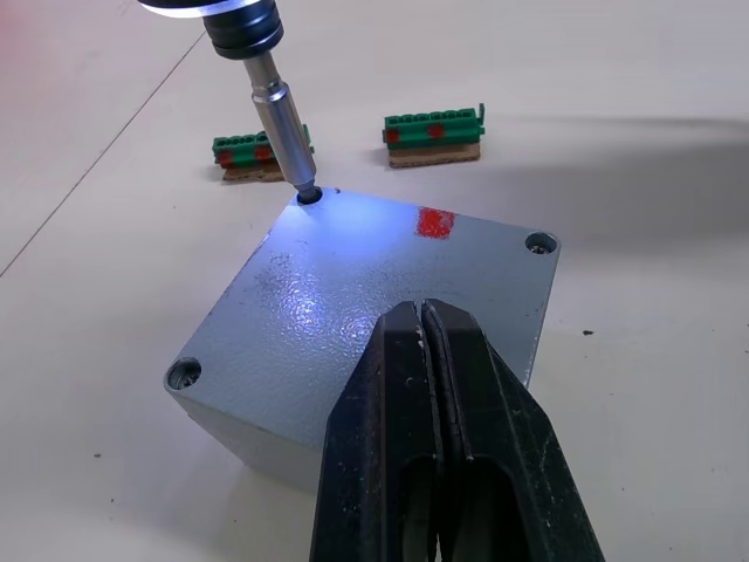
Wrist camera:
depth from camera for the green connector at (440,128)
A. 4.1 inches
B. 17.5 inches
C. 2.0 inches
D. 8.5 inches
D
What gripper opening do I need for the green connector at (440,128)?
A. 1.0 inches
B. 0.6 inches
B
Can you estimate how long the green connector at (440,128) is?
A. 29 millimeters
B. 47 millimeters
B
